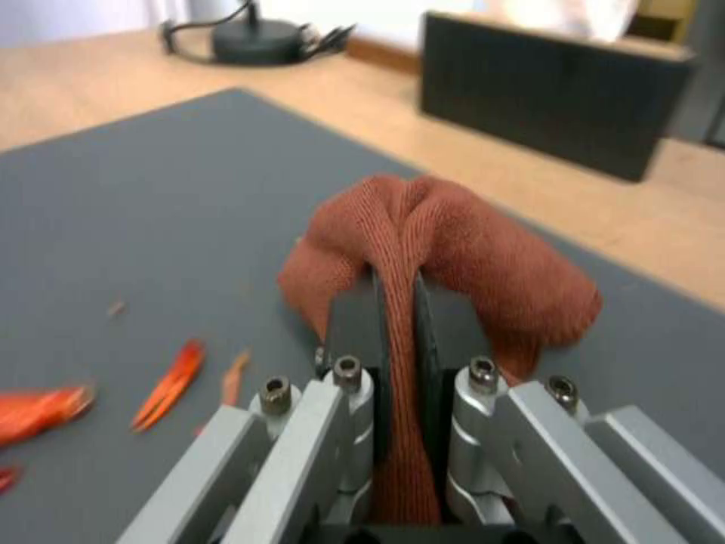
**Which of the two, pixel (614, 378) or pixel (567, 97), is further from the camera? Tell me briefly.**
Pixel (567, 97).

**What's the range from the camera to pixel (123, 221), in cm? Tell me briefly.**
Roughly 28.5 cm from the viewpoint.

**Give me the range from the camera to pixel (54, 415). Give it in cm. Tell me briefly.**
Looks like 16.6 cm.

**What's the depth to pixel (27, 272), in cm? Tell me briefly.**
It's about 23.9 cm away.

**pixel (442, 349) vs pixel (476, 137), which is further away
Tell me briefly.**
Pixel (476, 137).

